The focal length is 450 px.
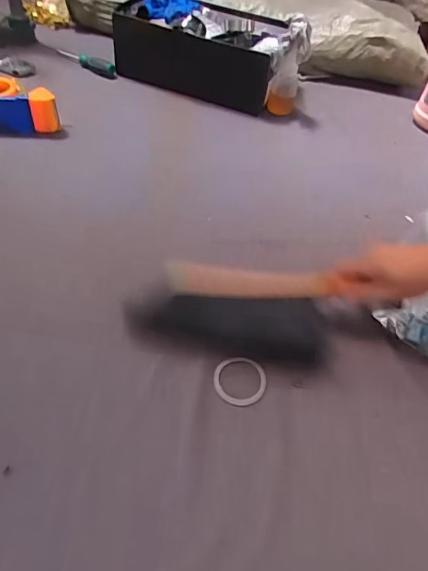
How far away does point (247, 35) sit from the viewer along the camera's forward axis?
894mm

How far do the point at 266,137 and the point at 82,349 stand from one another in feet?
1.836

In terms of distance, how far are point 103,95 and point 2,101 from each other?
24.9cm

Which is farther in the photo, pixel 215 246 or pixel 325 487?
pixel 215 246

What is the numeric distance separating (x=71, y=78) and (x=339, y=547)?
1.008 meters

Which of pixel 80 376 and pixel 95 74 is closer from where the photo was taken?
pixel 80 376

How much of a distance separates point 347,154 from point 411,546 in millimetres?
661

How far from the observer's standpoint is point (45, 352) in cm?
48.6

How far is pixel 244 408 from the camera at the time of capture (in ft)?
1.531

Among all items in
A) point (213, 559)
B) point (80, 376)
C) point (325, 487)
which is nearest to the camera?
point (213, 559)

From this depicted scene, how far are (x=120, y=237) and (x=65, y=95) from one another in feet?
1.671

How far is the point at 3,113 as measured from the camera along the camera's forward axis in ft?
2.587

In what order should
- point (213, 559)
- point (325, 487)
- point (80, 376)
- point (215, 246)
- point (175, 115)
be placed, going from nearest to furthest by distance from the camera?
point (213, 559) → point (325, 487) → point (80, 376) → point (215, 246) → point (175, 115)

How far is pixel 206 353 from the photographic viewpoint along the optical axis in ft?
1.644

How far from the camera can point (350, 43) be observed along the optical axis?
1003mm

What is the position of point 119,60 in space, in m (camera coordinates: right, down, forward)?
(-0.207, -0.493, 0.978)

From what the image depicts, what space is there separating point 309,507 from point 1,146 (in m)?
0.726

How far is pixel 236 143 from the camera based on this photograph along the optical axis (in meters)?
0.822

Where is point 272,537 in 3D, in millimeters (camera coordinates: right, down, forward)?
(50, 216, 383)

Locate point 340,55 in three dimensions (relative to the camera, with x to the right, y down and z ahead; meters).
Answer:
(0.291, -0.528, 1.028)

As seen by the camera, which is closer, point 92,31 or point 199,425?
point 199,425

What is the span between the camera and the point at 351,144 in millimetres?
867

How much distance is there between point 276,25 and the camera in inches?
38.28
